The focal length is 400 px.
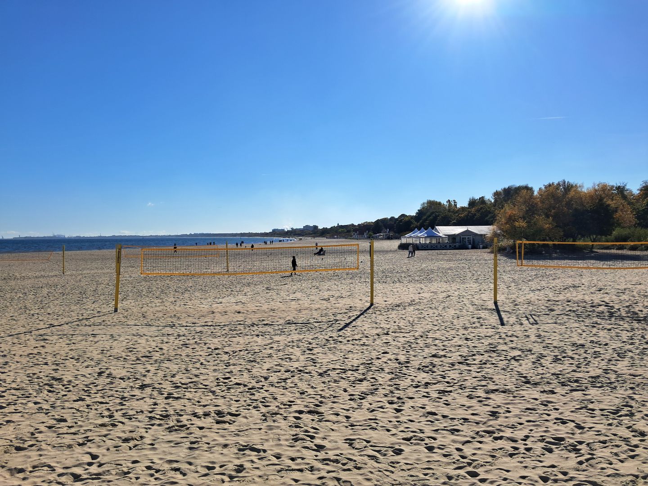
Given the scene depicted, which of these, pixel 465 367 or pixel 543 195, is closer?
pixel 465 367

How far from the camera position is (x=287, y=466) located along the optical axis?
124 inches

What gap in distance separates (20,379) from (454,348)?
19.8ft

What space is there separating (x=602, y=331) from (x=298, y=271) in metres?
10.6

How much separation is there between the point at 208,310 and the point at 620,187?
6289 cm

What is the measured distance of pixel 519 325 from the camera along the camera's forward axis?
7.76 metres

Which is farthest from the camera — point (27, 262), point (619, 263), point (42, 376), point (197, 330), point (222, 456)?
point (27, 262)

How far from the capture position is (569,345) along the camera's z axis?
6359 mm

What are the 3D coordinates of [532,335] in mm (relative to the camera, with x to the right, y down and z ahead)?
(3627, 1616, 6961)

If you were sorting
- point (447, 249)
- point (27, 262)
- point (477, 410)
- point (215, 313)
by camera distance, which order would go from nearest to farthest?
point (477, 410), point (215, 313), point (27, 262), point (447, 249)

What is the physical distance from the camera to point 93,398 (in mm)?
4520

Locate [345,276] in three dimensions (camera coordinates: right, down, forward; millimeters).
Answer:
(910, 1409, 17047)

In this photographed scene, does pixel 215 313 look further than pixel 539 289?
No

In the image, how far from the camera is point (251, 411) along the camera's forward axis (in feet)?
13.6

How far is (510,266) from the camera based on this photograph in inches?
775

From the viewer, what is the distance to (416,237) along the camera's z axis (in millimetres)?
43250

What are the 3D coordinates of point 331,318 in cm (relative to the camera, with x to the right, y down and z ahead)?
(16, 166, 879)

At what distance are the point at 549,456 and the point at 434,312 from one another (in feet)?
19.0

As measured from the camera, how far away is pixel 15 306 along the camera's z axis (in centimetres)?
1049

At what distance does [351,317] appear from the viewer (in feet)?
29.0

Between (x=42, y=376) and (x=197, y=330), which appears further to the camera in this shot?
(x=197, y=330)

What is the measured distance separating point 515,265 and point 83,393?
19833 mm

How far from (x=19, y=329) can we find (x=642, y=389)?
1011 centimetres
